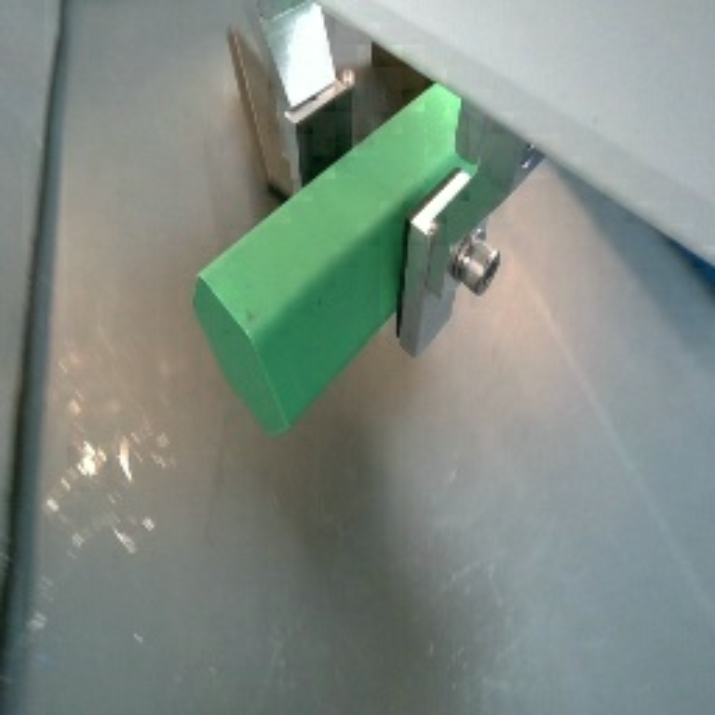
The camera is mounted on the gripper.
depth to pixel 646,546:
17.2 cm
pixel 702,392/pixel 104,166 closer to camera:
Pixel 702,392
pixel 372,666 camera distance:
15.2 cm
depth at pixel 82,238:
23.9 cm
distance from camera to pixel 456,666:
15.2 cm
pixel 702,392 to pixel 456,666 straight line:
15.7 cm
